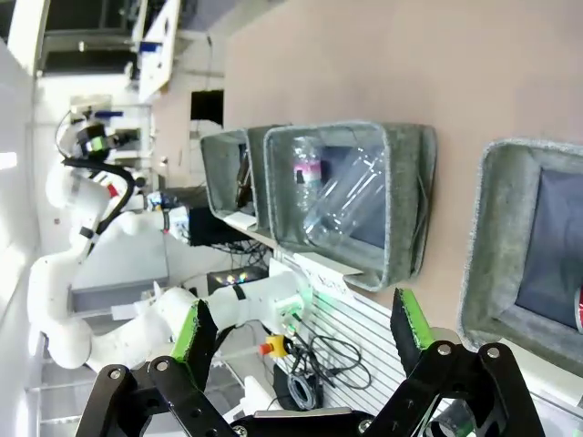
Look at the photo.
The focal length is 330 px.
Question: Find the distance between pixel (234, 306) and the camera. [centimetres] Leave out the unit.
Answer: 89.6

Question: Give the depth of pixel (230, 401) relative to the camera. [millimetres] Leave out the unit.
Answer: 3335

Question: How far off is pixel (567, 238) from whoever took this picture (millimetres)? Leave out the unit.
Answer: 270

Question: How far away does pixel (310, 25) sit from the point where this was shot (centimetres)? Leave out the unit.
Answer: 59.6

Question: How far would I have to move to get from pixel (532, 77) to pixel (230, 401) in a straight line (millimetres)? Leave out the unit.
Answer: 3856

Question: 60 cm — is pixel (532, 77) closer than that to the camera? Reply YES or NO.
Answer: YES.

